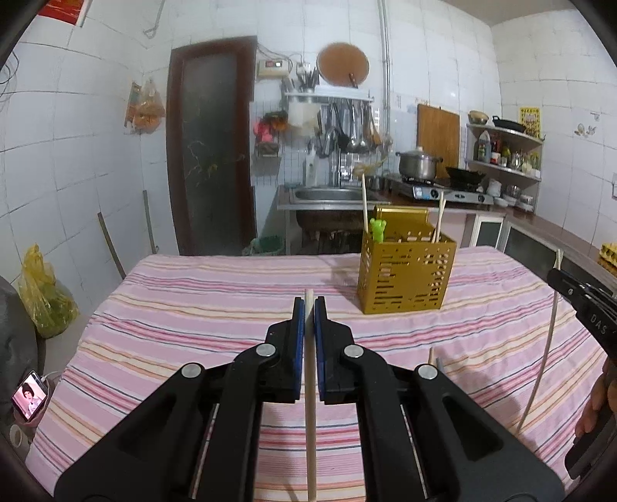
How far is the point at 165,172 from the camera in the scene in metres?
1.48

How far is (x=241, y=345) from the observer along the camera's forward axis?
30.9 centimetres

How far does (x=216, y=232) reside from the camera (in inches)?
67.68

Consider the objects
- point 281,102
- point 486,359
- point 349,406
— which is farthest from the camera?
point 281,102

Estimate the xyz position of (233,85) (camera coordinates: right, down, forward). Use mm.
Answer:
(-518, -1097, 1309)

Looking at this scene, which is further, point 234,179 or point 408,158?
point 234,179

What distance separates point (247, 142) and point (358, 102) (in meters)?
0.80

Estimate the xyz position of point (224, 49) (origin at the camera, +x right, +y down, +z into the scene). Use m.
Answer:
(-0.594, -1.391, 1.176)

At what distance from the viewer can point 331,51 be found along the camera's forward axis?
123.9 centimetres

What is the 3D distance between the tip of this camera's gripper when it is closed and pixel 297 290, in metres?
0.31

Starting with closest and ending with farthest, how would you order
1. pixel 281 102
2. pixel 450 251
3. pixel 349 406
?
pixel 349 406 → pixel 450 251 → pixel 281 102

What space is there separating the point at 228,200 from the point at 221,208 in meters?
0.08

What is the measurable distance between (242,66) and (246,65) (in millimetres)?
30

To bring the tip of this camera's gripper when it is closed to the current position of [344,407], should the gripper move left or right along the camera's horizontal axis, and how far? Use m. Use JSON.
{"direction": "right", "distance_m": 0.041}

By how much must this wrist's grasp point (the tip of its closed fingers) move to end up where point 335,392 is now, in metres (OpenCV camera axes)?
(0.008, 0.009, -0.070)

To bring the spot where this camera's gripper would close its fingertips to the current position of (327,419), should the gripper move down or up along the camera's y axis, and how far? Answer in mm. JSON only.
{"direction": "down", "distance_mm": 153}

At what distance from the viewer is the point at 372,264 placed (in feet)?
1.15

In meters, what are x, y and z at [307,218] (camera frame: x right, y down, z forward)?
(-0.003, -0.139, 1.216)

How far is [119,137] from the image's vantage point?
107.6cm

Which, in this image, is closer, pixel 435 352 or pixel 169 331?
pixel 435 352

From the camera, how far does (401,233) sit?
410 mm

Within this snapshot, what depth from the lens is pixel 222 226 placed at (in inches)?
67.23

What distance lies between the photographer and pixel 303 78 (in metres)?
1.30

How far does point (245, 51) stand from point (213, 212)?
1228 millimetres

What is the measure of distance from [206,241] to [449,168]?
1874 mm

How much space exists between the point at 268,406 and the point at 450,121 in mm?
2118
